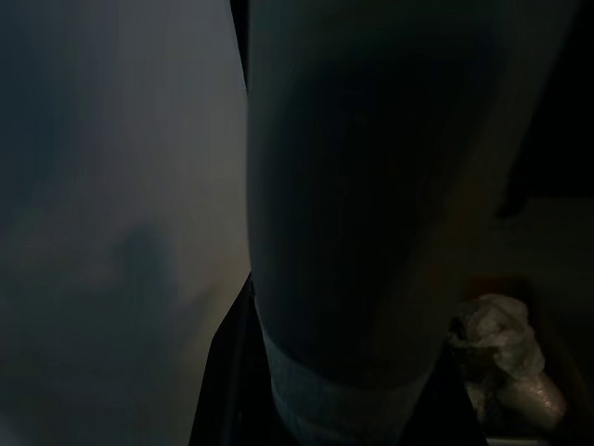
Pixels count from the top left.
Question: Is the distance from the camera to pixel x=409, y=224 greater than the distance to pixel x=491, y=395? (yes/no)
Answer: No

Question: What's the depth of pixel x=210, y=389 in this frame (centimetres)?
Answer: 6.2cm

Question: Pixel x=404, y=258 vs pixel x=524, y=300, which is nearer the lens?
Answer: Pixel x=404, y=258

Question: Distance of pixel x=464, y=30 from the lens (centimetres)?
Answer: 5.5cm

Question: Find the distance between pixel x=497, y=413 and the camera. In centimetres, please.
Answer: 61.9cm

